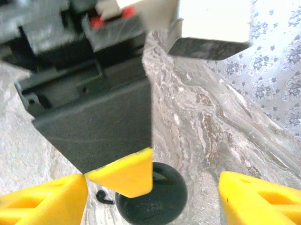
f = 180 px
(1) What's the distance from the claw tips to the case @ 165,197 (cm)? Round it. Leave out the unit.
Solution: 3
